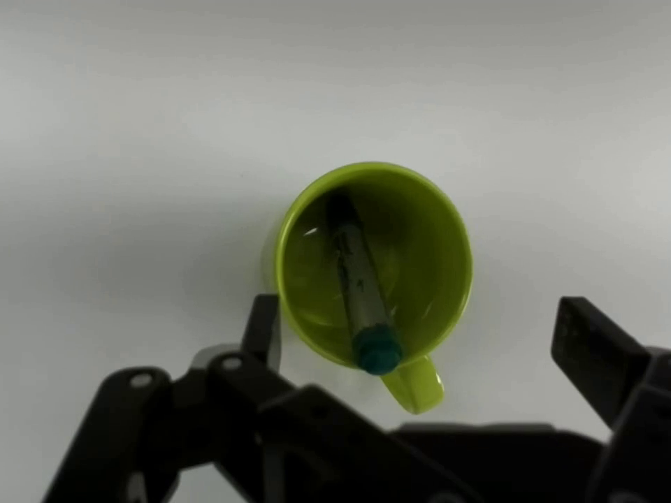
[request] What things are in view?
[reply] Green mug, marker, black gripper, white surface
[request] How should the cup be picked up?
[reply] Gently, by the rim or handle, kept upright
[request] Please report the distance between the lens and the marker at (361, 287). (in millimetres) No need to be exact.
[reply] 221 mm.
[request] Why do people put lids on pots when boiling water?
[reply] A lid traps heat, so the water boils faster.
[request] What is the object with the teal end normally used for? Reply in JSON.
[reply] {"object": "marker", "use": "writing or drawing"}
